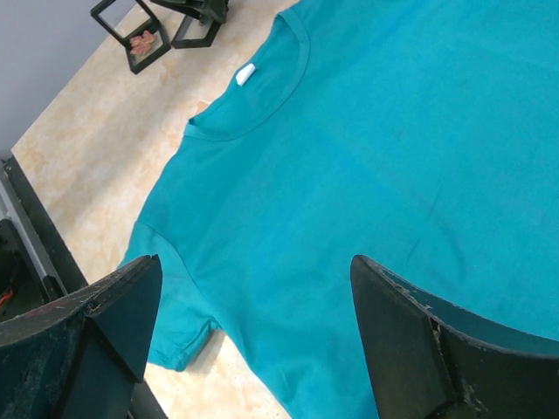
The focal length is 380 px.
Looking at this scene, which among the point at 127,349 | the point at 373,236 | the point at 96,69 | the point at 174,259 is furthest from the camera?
the point at 96,69

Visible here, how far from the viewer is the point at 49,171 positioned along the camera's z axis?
549mm

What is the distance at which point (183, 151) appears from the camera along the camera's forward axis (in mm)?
435

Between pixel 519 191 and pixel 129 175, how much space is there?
0.412m

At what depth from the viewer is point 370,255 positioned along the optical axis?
1.012 feet

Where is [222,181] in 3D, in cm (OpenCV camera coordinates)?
(-6.1, -3.0, 39.9)

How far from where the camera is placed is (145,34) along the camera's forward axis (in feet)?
1.854

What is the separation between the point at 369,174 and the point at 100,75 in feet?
1.596

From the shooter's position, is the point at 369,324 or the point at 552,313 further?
the point at 552,313

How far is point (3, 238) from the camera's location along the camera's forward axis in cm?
50.8

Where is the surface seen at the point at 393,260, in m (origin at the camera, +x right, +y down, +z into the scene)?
(0.089, 0.040, 0.300)

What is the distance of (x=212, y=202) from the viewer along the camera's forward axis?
1.284 ft

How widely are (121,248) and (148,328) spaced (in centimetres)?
32.3

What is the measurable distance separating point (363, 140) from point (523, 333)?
0.948 ft

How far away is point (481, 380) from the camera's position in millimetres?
63

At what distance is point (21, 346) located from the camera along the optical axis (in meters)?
0.063

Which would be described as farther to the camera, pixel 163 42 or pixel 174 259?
pixel 163 42

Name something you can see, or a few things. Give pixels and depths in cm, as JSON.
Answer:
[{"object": "shirt", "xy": [254, 279], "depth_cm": 33.7}]
